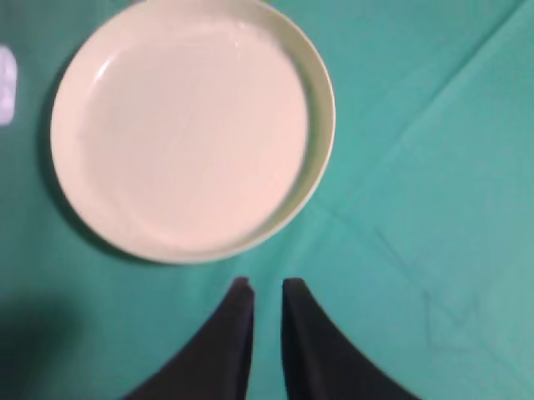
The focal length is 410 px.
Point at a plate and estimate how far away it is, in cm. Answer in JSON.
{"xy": [193, 128], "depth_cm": 30.5}
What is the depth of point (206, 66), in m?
0.319
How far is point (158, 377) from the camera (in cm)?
6.9
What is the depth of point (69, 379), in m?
0.255
